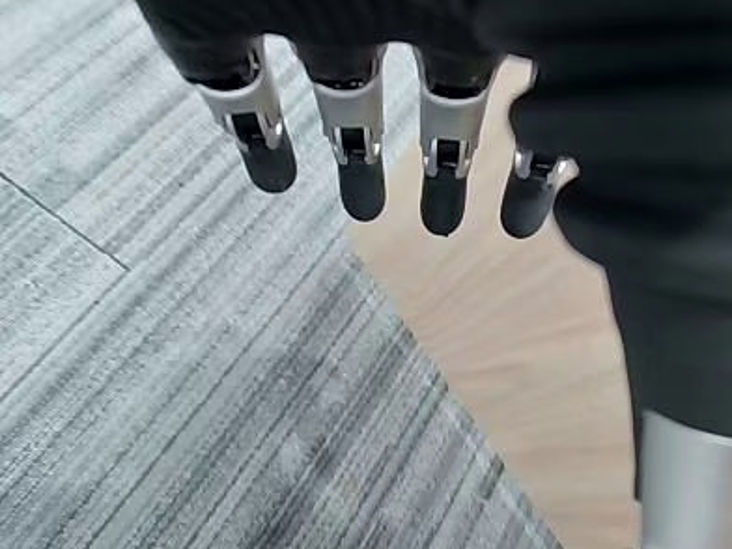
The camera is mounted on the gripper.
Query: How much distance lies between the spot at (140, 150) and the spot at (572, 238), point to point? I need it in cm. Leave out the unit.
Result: 57.6
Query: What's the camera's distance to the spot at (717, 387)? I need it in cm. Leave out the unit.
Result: 5.9
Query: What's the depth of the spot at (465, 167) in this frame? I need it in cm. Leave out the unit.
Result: 18.1
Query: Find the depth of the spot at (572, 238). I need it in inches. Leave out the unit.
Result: 2.6
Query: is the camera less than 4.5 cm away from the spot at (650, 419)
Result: no
